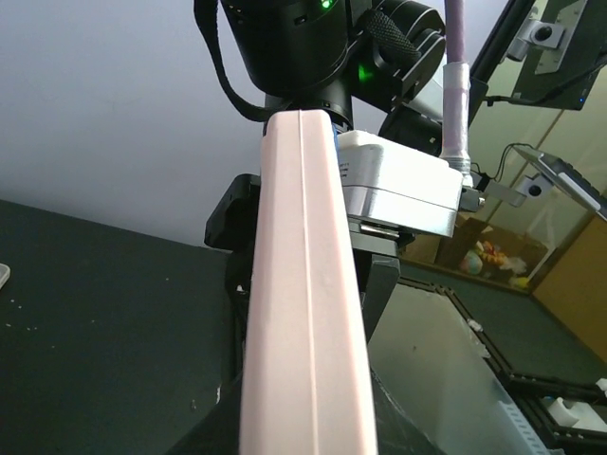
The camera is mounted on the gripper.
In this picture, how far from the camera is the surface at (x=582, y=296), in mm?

About 3128 millimeters from the camera.

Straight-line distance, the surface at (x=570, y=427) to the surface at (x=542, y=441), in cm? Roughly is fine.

My estimate is 8 centimeters.

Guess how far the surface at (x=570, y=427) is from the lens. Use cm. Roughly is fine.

I'd estimate 64 centimeters.

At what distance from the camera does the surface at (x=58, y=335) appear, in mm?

It's 440 millimeters away.

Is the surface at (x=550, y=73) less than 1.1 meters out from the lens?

Yes.

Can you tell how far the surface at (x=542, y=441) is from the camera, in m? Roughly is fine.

That's 0.61 meters.

